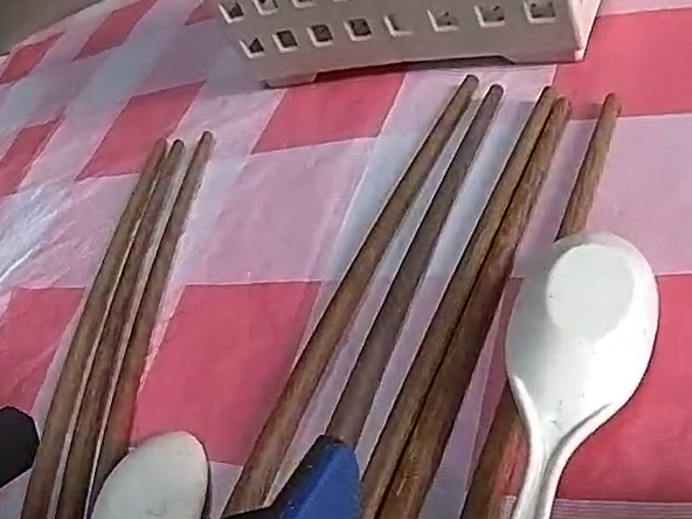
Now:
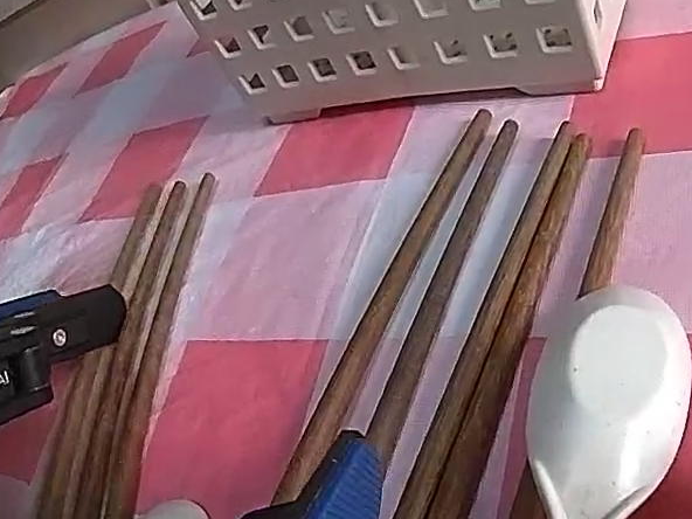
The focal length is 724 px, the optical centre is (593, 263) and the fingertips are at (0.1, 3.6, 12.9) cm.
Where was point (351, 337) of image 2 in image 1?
[342, 279]
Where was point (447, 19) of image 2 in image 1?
out of view
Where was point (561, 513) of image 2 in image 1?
[536, 423]
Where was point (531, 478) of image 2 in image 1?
[509, 394]
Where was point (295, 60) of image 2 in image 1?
[295, 25]
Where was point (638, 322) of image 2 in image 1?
[610, 259]
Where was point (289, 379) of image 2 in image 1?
[282, 317]
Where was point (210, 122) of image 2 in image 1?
[208, 85]
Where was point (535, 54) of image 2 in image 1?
[521, 24]
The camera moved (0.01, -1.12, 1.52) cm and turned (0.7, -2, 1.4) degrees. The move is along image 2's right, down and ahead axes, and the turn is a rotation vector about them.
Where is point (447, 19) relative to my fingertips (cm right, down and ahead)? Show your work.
Match in image 1: out of view, so can't triangulate
Estimated depth ≈ 20.4 cm
Right of the camera ≈ -4.4 cm
Down from the camera ≈ -7.3 cm
From the fingertips = (right, down, depth) − fingertips = (-4.4, -7.3, 20.4) − (0.1, 3.6, 12.9) = (-4.5, -10.9, 7.5) cm
If I closed now, would that point be between the fingertips? no
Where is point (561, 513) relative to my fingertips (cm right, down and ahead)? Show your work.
Match in image 1: (536, 423)
Lens distortion: too large to triangulate
Estimated depth ≈ 12.1 cm
Right of the camera ≈ -0.6 cm
Down from the camera ≈ 4.4 cm
From the fingertips = (right, down, depth) − fingertips = (-0.6, 4.4, 12.1) − (0.1, 3.6, 12.9) = (-0.7, 0.8, -0.8) cm
If I closed now, would that point be between the fingertips? yes
